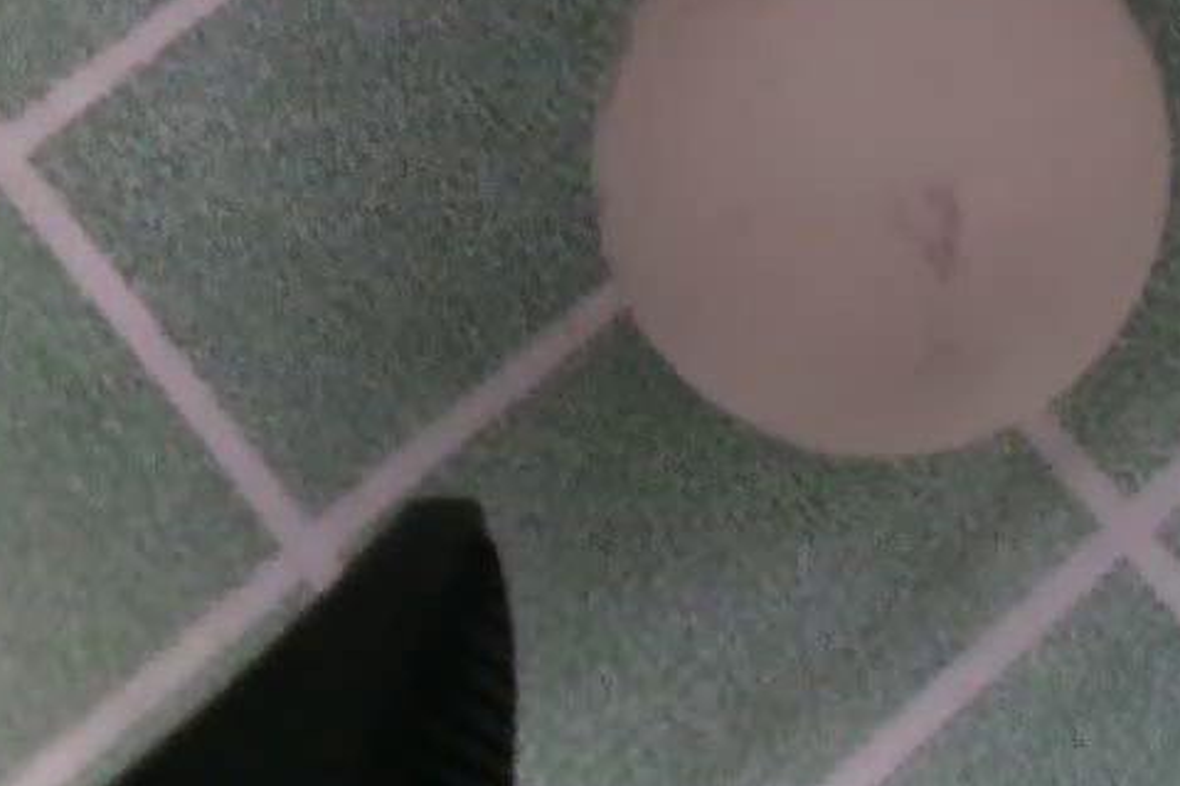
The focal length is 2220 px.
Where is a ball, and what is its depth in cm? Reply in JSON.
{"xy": [885, 144], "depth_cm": 13.3}
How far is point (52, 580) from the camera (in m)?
0.160
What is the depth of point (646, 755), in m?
0.158
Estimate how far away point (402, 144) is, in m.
0.169
